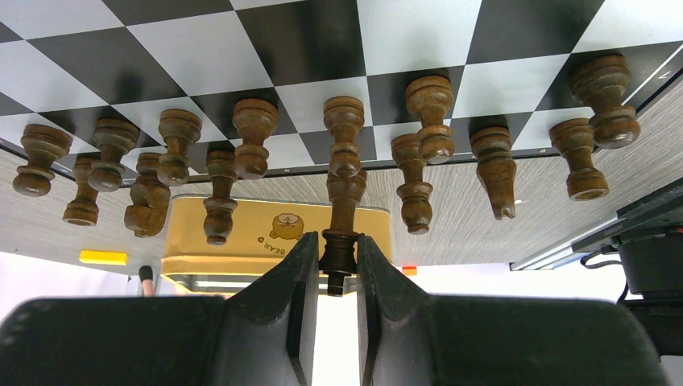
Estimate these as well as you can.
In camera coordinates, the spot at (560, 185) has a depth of 0.255 m.
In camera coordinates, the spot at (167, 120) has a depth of 0.130 m.
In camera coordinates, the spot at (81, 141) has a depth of 0.154 m.
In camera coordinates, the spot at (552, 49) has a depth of 0.105 m.
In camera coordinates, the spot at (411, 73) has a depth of 0.114 m.
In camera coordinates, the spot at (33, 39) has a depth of 0.098 m.
